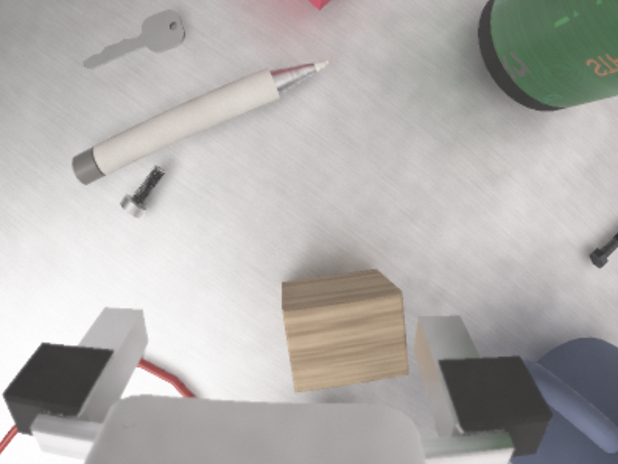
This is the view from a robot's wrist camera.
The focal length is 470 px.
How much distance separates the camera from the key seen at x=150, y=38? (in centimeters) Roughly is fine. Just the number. 19
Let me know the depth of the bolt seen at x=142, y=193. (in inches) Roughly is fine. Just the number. 7
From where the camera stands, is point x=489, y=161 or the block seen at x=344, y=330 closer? block seen at x=344, y=330
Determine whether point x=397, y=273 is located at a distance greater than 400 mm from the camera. No
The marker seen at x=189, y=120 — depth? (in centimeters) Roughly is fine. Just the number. 18
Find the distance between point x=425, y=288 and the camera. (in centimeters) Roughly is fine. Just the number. 21
